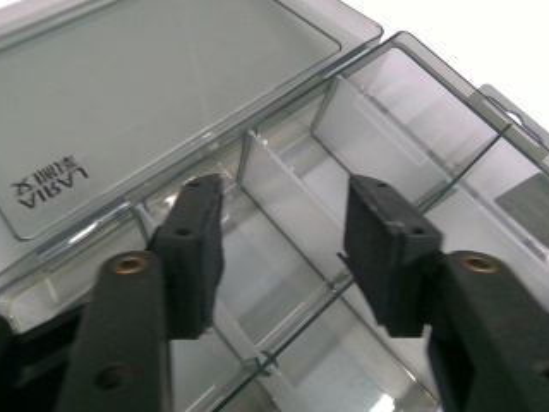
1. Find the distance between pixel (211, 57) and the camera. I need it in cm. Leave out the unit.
19.6
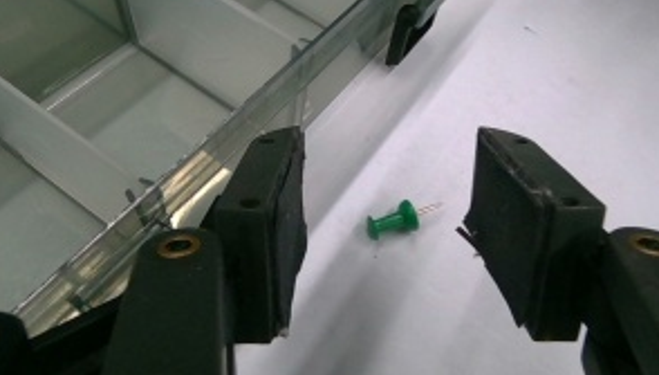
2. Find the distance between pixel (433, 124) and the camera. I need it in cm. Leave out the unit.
16.0
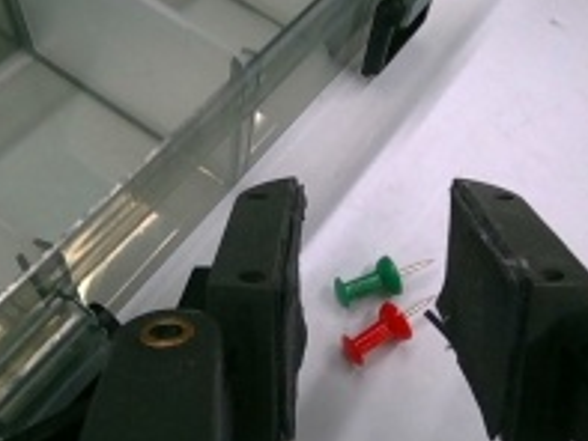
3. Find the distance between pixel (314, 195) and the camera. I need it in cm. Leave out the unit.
15.3
